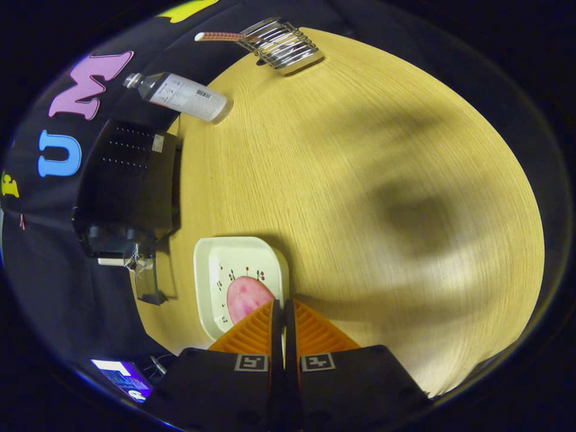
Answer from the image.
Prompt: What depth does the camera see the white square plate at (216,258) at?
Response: 23.0 cm

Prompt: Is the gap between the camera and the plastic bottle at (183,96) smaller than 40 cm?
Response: yep

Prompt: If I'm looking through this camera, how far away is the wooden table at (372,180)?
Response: 14.5 cm

